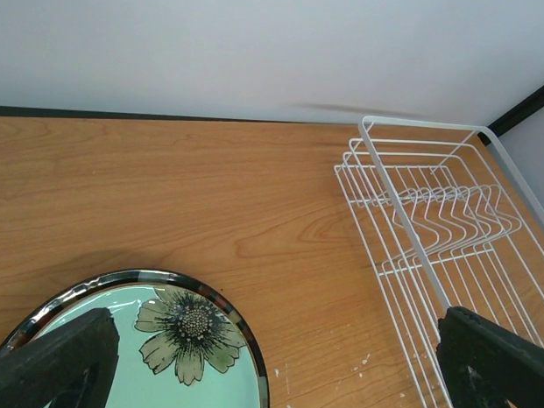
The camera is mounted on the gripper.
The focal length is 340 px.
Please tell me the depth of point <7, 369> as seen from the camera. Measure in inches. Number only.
2.4

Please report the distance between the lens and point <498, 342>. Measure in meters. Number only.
0.070

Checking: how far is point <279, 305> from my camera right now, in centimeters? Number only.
39.9

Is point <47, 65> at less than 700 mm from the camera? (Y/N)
Y

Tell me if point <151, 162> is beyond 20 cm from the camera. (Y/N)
Y

